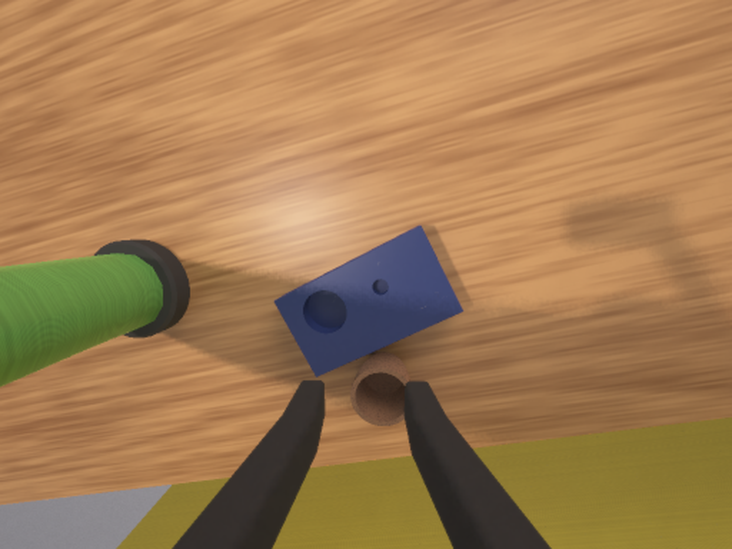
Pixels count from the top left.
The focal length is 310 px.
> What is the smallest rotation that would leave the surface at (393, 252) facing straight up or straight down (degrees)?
About 0 deg.
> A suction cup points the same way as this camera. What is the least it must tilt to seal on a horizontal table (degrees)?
About 12 deg.
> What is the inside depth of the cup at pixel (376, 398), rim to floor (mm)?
About 34 mm.
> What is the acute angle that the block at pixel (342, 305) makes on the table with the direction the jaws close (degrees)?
About 28 deg.
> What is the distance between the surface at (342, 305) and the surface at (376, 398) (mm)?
About 87 mm.
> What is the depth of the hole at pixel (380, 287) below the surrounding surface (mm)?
About 8 mm.
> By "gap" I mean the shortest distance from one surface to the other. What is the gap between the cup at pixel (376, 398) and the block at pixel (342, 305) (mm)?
About 7 mm.
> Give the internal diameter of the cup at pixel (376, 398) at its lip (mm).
About 41 mm.
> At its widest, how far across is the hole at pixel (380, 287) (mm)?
About 13 mm.
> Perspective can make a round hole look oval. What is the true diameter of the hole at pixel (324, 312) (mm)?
About 36 mm.
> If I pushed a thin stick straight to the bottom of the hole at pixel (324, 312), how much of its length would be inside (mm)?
About 14 mm.
